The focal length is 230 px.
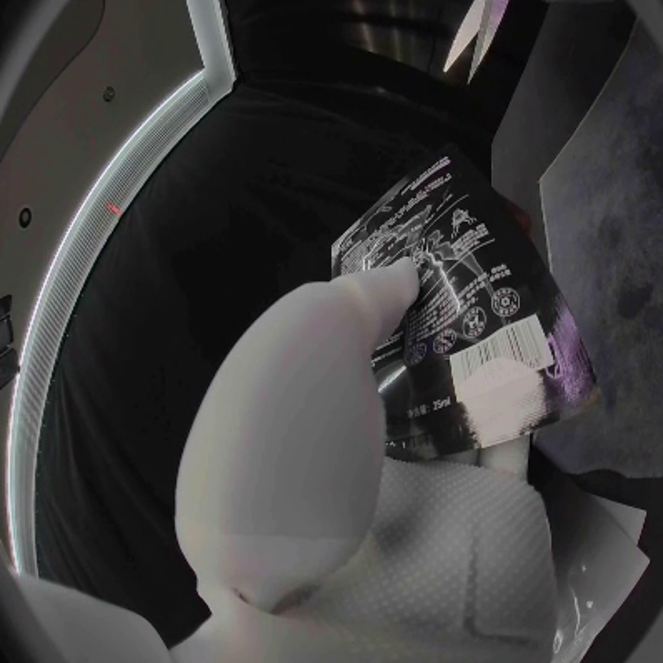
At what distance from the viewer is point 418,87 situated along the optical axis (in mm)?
837

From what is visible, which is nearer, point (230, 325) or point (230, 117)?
point (230, 325)

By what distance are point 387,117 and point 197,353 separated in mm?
1174

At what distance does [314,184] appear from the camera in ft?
2.75

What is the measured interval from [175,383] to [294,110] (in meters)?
1.20

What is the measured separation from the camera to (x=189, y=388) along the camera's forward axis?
0.66 metres

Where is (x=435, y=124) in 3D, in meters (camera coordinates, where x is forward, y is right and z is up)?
(0.845, 0.491, 0.817)

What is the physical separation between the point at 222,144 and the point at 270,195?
1.706 ft

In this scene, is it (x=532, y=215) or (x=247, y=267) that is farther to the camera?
(x=247, y=267)

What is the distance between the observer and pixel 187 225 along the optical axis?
837mm

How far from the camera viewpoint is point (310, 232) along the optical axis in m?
0.77

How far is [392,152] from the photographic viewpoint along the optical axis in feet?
2.82

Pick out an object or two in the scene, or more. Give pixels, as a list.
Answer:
- packet [455,309]
- scissors [485,9]

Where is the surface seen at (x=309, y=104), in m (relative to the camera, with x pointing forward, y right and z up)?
(1.016, -0.144, 1.014)

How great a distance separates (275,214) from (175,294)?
1.502ft

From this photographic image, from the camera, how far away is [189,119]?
1001 mm

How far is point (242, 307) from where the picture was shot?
2.349ft
